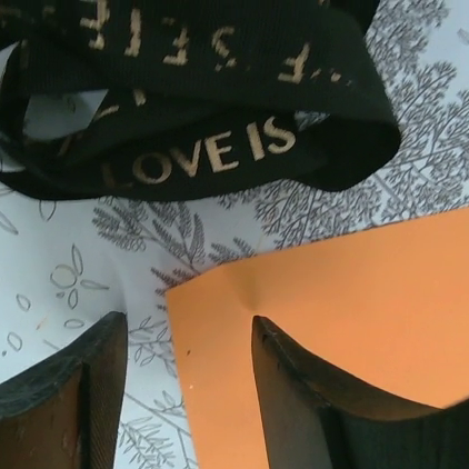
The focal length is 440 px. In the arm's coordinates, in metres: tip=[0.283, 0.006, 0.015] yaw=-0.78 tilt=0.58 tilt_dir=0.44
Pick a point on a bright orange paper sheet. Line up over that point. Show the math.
Bright orange paper sheet: pixel (425, 306)
Where the gripper would land: (184, 314)
Error right in the image: about 0.096 m
Error up in the image: about -0.005 m
Image right, in the arm's axes = (cos(yaw), sin(yaw)) = (cos(-0.78), sin(-0.78)) = (0.711, -0.703)
Image up, in the arm's axes = (-sin(yaw), cos(yaw)) = (0.703, 0.711)
Move = error right * image right + error up * image up = 0.096 * (0.711, -0.703) + (-0.005) * (0.703, 0.711) = (0.065, -0.071) m
Goal = tip + move = (0.283, 0.006) + (0.065, -0.071) = (0.348, -0.065) m
Distance to move = sqrt(0.065^2 + (-0.071)^2) = 0.096 m
Lined up before the move (within 0.02 m)? 0.096 >= 0.02, so no
